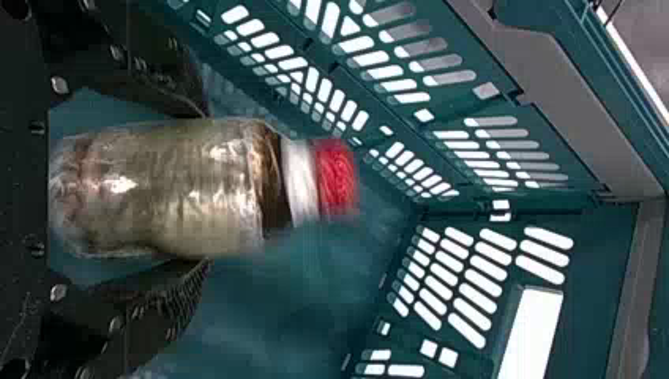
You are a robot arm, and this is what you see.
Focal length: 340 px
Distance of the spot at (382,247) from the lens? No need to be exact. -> ~0.38 m.
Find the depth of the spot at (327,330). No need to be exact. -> ~0.34 m.
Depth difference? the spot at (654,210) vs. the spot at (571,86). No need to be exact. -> ~0.04 m.
